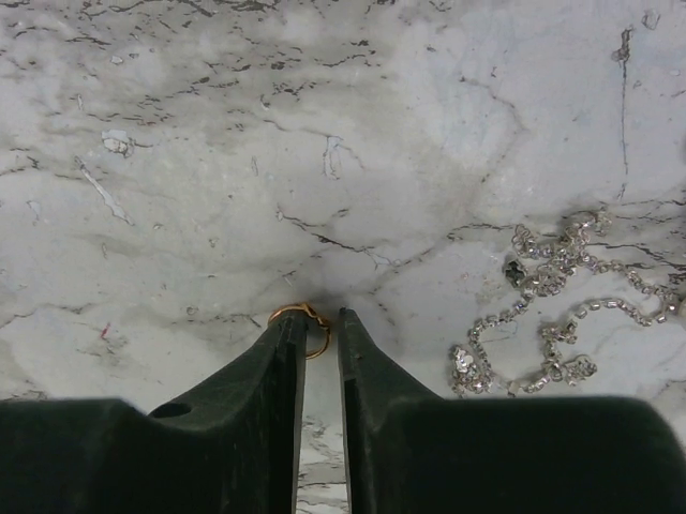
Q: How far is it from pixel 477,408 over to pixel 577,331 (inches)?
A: 5.4
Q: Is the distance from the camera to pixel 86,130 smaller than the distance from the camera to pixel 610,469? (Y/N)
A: N
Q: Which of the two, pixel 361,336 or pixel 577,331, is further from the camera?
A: pixel 577,331
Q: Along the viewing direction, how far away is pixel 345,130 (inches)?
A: 4.9
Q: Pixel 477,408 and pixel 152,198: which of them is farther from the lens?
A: pixel 152,198
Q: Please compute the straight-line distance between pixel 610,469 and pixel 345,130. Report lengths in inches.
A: 4.2
